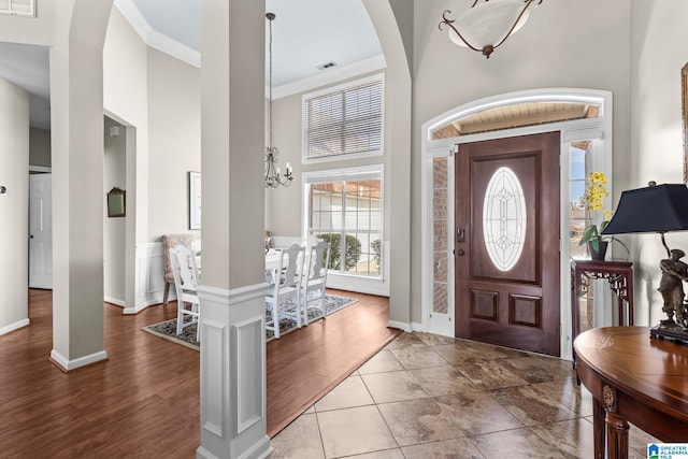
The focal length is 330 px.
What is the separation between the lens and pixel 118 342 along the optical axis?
135 inches

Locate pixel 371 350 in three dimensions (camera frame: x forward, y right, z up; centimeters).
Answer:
(324, 27, -121)

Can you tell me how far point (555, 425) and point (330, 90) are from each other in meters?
5.79

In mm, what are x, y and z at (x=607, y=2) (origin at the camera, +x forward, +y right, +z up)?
(2791, 2258, 1941)

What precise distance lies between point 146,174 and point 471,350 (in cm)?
482

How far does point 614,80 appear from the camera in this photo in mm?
2779

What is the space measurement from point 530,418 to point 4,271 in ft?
17.7

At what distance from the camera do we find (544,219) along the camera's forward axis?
310cm

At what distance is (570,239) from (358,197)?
11.5ft

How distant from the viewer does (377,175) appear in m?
5.65

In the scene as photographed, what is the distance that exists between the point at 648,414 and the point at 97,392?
10.4ft

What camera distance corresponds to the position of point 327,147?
620cm

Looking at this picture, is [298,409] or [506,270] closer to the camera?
[298,409]

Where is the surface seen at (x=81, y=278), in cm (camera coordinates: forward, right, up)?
(288, -232, -44)

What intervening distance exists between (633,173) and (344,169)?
4080 millimetres

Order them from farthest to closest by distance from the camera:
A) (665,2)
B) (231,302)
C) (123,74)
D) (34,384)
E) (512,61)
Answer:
(123,74), (512,61), (34,384), (665,2), (231,302)

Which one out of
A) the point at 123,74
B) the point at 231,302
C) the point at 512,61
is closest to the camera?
the point at 231,302

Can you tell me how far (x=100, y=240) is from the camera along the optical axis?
3029mm

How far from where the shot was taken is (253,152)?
1.79m

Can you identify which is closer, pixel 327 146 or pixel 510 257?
pixel 510 257

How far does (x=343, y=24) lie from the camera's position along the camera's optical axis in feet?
14.9

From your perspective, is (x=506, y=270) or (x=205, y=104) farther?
(x=506, y=270)

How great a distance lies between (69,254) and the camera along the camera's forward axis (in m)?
2.81
